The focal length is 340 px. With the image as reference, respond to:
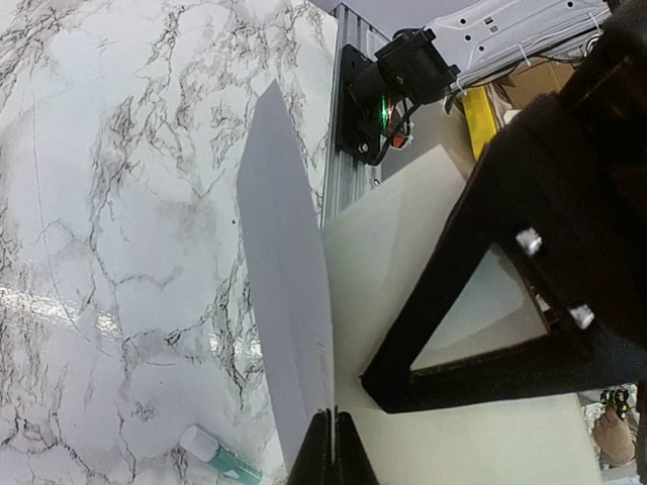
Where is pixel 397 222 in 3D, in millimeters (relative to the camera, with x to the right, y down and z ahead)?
(18, -7, 90)

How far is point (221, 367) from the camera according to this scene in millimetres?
249

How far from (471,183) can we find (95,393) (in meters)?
0.250

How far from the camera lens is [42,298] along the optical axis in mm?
173

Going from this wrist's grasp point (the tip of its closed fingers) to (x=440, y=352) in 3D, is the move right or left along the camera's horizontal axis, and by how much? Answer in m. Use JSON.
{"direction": "right", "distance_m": 0.029}

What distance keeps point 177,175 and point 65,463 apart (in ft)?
0.782

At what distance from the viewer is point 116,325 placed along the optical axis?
204 millimetres

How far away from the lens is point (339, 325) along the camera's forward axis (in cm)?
10.4

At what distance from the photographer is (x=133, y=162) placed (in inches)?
9.20

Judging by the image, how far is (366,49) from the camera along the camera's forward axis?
0.492m

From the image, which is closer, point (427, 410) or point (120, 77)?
point (427, 410)

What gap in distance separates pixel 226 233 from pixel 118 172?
10.4 cm

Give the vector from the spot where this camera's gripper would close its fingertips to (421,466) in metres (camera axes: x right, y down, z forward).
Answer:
(0.029, 0.018, 0.001)

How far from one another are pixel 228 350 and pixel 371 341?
19.2 centimetres

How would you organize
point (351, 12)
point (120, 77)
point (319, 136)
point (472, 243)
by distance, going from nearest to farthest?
1. point (472, 243)
2. point (120, 77)
3. point (319, 136)
4. point (351, 12)

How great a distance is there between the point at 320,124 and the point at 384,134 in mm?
102

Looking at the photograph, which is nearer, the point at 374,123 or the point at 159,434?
the point at 159,434

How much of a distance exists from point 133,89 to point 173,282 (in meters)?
0.171

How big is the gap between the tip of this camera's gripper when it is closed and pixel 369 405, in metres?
0.015

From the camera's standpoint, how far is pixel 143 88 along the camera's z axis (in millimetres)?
246

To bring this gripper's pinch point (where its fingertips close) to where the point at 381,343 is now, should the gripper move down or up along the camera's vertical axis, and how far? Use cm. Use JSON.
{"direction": "up", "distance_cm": 2.6}

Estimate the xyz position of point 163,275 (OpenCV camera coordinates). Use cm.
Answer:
(-12.5, 1.9, 23.5)

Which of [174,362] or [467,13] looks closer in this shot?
[174,362]

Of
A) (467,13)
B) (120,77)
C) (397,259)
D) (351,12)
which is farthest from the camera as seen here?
(351,12)

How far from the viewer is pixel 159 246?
238mm

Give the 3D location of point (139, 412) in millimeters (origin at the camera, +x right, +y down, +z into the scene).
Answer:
(-137, 117, 199)

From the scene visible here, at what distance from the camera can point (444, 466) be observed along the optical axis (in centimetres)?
9.1
